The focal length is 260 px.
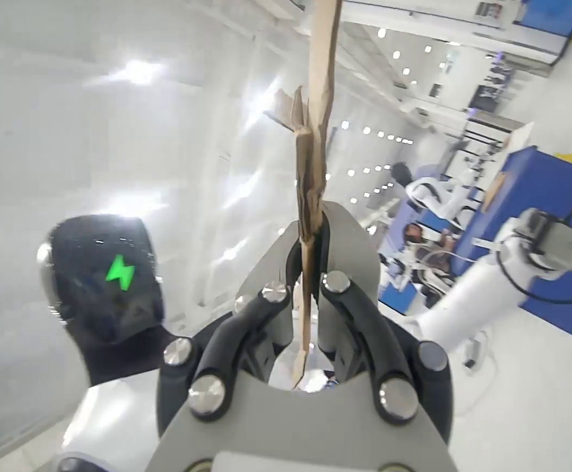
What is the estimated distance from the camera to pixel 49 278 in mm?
388

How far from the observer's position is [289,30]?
398.9cm

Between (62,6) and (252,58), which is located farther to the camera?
(252,58)

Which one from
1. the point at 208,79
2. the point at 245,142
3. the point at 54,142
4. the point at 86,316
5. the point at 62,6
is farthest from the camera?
the point at 245,142

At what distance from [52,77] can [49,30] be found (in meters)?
0.41

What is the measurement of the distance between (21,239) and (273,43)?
4220 millimetres

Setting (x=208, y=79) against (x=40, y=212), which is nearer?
(x=40, y=212)

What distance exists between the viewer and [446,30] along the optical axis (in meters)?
3.75

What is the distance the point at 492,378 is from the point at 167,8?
476.0 centimetres

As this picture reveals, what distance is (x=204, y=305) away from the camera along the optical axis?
5034 mm

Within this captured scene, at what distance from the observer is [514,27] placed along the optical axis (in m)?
3.58

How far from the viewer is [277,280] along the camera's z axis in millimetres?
98

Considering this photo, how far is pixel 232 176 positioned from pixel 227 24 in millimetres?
2136

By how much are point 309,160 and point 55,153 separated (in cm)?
358.2

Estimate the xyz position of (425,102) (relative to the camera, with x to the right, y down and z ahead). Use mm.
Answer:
(3778, -3540, 6488)

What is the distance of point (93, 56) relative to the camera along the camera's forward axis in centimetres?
246.4

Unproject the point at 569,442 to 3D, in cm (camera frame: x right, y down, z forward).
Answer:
(133.0, 98.6, 106.6)

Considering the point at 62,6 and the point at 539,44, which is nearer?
the point at 62,6

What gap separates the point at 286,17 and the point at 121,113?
272.6 centimetres

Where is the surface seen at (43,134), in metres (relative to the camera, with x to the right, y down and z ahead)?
(-2.401, -1.000, 2.480)

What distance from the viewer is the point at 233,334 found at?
7.6 centimetres

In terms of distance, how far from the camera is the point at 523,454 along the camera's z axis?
50.68 inches

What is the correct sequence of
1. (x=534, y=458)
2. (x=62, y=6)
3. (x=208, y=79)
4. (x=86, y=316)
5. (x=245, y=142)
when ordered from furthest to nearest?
(x=245, y=142), (x=208, y=79), (x=62, y=6), (x=534, y=458), (x=86, y=316)
